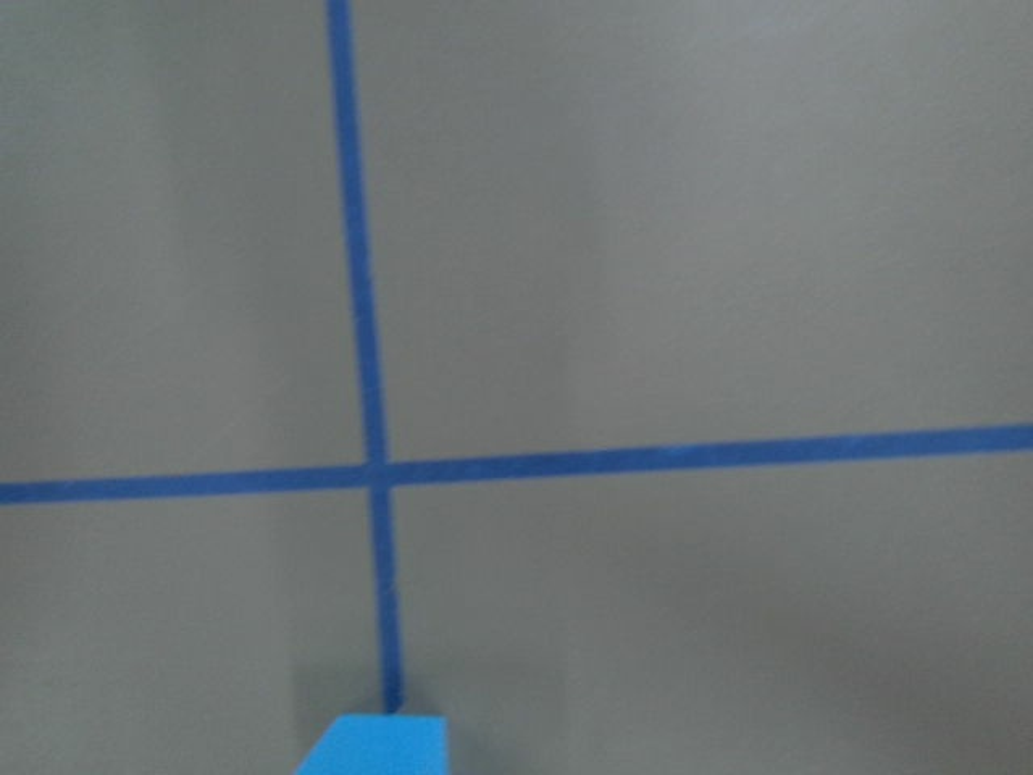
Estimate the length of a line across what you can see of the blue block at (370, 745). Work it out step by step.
True size ≈ 5.3 cm
Opposite edges: (317, 745), (446, 745)
Size in pixels = 446 - 317 = 129 px
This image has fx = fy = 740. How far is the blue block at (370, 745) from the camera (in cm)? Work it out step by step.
Distance = focal length · true size / size in pixels = 740 · 5.3 / 129 = 30.4 cm
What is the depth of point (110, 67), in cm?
32.5
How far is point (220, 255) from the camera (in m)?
0.324
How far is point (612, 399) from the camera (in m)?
0.304
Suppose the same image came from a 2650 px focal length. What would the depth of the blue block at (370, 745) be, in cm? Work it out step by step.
Distance = focal length · true size / size in pixels = 2650 · 5.3 / 129 = 108.9 cm
